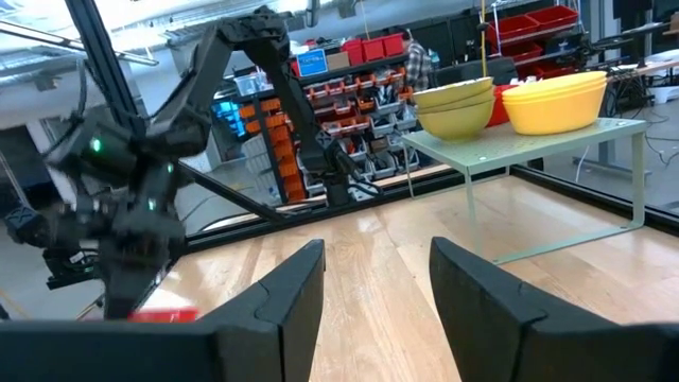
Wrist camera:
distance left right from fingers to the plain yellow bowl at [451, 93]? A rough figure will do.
14 cm to the right
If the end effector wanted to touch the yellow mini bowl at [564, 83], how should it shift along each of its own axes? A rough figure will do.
25 cm to the right, 4 cm up, 32 cm forward
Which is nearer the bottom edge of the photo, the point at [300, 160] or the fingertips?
The fingertips
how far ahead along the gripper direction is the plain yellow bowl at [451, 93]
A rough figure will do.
Roughly 39 cm
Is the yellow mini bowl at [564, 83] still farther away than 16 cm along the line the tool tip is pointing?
Yes
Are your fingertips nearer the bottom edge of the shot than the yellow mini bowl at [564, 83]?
Yes
